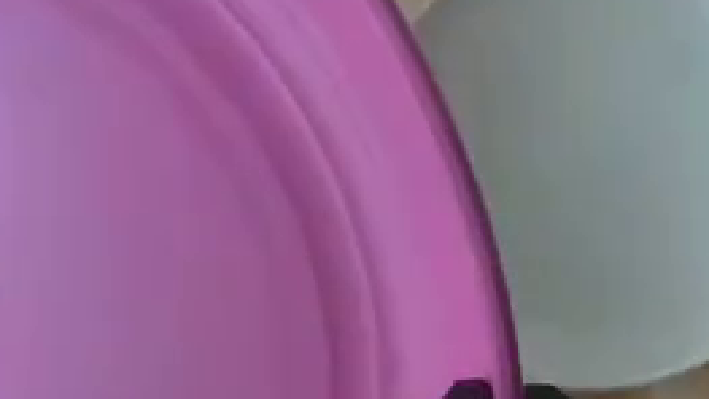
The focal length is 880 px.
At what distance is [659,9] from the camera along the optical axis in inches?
14.72

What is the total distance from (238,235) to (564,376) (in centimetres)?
25.3

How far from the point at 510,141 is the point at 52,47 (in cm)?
28.1

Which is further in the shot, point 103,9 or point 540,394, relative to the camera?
point 103,9

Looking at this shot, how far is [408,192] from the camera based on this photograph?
109mm

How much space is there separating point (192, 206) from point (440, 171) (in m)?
0.048

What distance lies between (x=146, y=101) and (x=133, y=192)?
15 millimetres

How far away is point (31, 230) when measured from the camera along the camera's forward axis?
0.148m

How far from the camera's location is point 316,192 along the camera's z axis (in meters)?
0.123

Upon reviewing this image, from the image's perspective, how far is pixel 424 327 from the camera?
112mm

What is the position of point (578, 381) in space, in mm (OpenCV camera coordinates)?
(92, 75, 349)

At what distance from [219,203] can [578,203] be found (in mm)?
263

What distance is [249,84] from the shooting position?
0.125 metres

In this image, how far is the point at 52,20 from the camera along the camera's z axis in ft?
0.454

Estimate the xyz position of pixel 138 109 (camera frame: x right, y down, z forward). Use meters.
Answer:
(-0.032, -0.013, 0.136)

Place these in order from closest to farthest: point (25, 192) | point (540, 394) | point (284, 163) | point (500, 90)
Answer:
point (540, 394) < point (284, 163) < point (25, 192) < point (500, 90)

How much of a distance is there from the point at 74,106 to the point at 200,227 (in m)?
0.027

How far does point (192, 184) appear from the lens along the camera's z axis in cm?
13.5

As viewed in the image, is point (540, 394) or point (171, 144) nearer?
point (540, 394)

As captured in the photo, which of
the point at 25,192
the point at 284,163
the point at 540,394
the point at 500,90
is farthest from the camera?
the point at 500,90

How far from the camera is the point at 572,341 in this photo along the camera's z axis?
0.356 metres

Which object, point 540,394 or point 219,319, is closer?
point 540,394

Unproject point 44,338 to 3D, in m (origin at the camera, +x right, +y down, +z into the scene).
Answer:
(-0.052, 0.024, 0.151)
